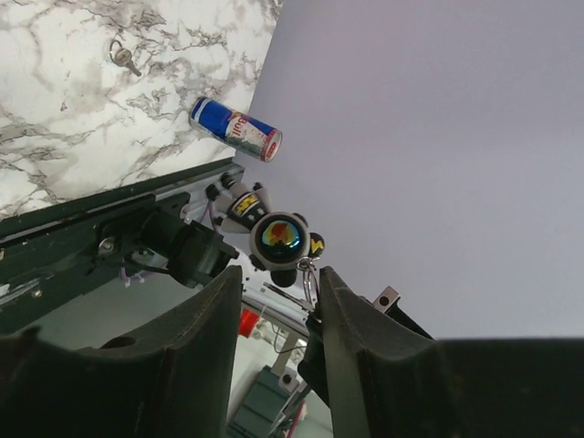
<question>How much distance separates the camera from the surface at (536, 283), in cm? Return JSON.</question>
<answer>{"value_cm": 67.8}</answer>
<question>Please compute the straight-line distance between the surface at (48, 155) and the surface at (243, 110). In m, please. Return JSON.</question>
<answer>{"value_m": 0.401}</answer>
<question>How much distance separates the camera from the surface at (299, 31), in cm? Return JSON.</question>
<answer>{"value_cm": 67.9}</answer>
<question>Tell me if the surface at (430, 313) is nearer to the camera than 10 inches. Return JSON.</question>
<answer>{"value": false}</answer>
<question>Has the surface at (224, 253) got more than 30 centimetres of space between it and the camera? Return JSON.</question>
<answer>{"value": true}</answer>
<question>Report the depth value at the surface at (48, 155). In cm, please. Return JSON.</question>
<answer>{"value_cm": 34.7}</answer>
